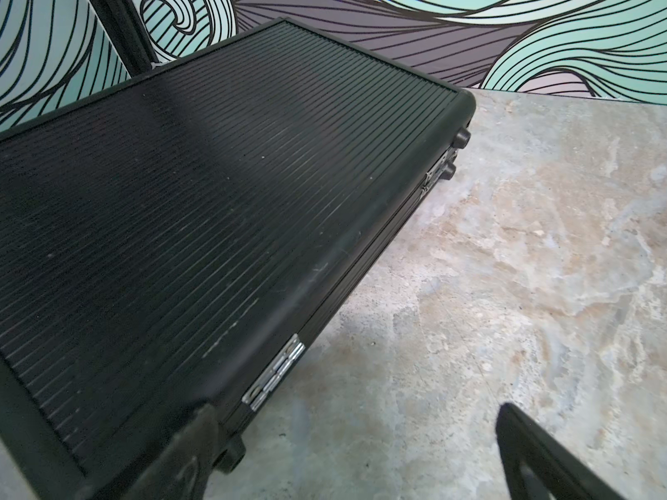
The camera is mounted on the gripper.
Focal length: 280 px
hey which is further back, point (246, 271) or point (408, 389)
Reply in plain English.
That's point (408, 389).
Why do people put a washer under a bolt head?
It spreads the clamping load over a wider area and protects the surface.
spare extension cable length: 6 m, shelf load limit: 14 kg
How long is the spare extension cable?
The spare extension cable is 6 m long.
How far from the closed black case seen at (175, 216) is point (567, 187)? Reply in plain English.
approx 12.4 inches
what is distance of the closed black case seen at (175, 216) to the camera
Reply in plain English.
Estimated at 6.0 inches.
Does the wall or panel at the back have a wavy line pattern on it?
Yes, it's covered in wavy lines.
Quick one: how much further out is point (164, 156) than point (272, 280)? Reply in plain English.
1.9 inches behind.
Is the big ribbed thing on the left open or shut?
Shut
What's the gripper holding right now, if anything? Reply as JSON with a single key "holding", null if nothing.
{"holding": null}
